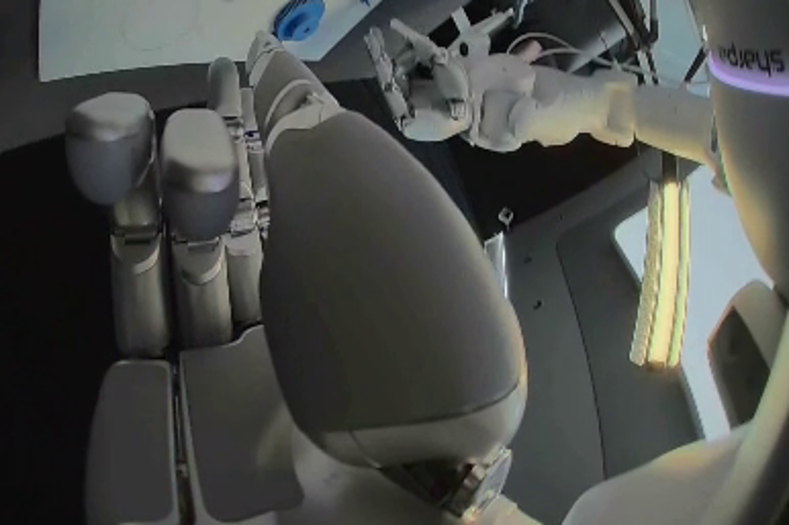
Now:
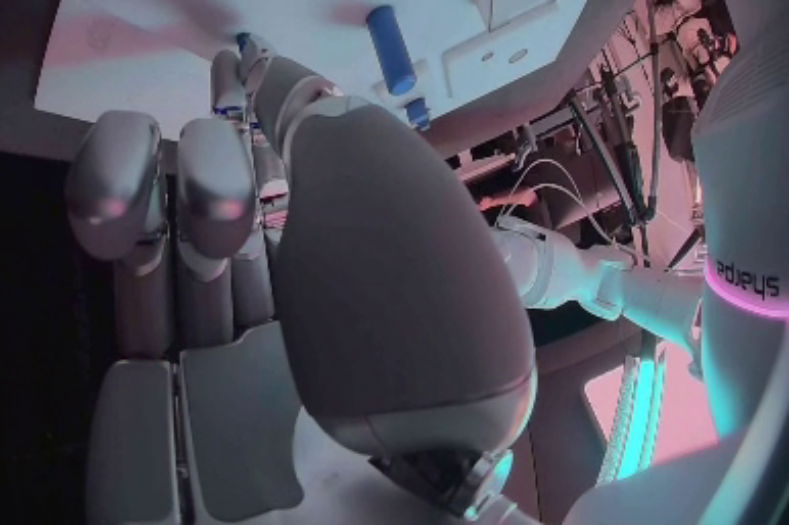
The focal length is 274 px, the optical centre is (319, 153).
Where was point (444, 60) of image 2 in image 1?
out of view
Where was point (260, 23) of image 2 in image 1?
out of view
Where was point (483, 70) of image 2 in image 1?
out of view
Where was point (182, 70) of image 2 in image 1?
out of view
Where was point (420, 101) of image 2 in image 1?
out of view
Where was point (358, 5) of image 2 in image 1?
out of view
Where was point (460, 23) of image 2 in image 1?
out of view
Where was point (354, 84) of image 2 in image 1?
out of view
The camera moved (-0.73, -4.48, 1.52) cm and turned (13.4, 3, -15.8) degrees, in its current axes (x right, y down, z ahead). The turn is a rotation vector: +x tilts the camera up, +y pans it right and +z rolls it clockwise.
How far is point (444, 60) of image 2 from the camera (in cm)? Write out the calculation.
Match in image 1: out of view, so can't triangulate
Estimated depth ≈ 22.9 cm
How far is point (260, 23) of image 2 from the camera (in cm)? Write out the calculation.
Match in image 1: out of view, so can't triangulate
Estimated depth ≈ 14.2 cm
